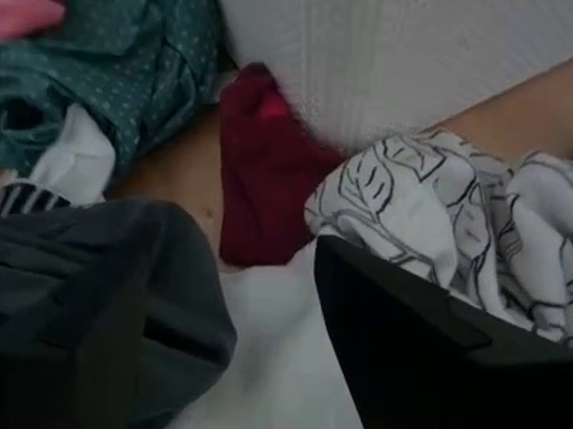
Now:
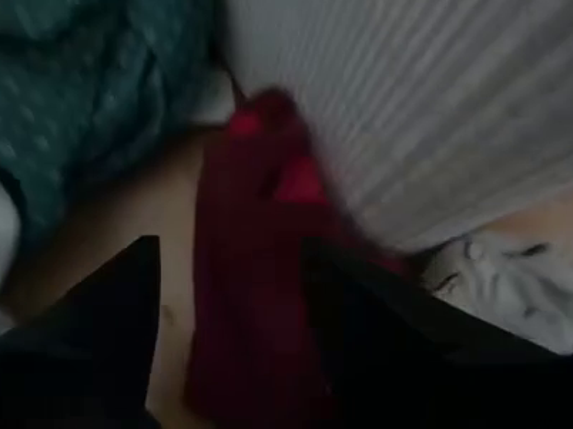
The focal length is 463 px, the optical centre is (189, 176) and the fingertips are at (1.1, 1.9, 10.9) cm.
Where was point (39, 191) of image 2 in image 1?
[125, 129]
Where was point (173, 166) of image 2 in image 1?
[204, 133]
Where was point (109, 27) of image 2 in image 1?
[156, 47]
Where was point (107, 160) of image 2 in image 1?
[163, 126]
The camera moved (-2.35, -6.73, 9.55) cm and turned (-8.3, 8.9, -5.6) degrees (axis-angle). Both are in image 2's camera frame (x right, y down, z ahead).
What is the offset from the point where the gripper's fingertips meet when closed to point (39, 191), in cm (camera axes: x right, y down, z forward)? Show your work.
Match in image 1: (125, 129)
Lens distortion: small
Corrected for the turn = (125, 129) rotated by (8.3, -8.9, 5.6) degrees = (55, 47)
Parallax in y = 47 - 191 = -144 px
Pixels from centre = 47 - 176 = -129 px
Depth = (focal length * move down - pixels from centre * move ahead) / parallax = (463 * (-6.73) - (-129) * 9.55) / (-144) = (-3115.99 - (-1231.95)) / (-144) = -1884.04 / (-144) = 13.1 cm
Right of the camera = (x - centre x) * depth / focal length = (39 - 189) * 13.1 / 463 = -4.2 cm
Down from the camera = (y - centre y) * depth / focal length = (191 - 176) * 13.1 / 463 = 0.4 cm
From the fingertips = (right, down, depth) - fingertips = (-4.2, 0.4, 13.1) - (1.1, 1.9, 10.9) = (-5.3, -1.5, 2.2) cm
Between the fingers? no
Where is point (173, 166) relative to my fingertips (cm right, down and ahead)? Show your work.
Match in image 1: (204, 133)
Lens distortion: small
Corrected for the turn = (204, 133) rotated by (8.3, -8.9, 5.6) degrees = (139, 62)
Parallax in y = 62 - 166 = -104 px
Pixels from centre = 62 - 176 = -114 px
Depth = (focal length * move down - pixels from centre * move ahead) / parallax = (463 * (-6.73) - (-114) * 9.55) / (-104) = (-3115.99 - (-1088.7)) / (-104) = -2027.29 / (-104) = 19.5 cm
Right of the camera = (x - centre x) * depth / focal length = (173 - 189) * 19.5 / 463 = -0.7 cm
Down from the camera = (y - centre y) * depth / focal length = (166 - 176) * 19.5 / 463 = -0.4 cm
From the fingertips = (right, down, depth) - fingertips = (-0.7, -0.4, 19.5) - (1.1, 1.9, 10.9) = (-1.8, -2.3, 8.6) cm
Between the fingers? no
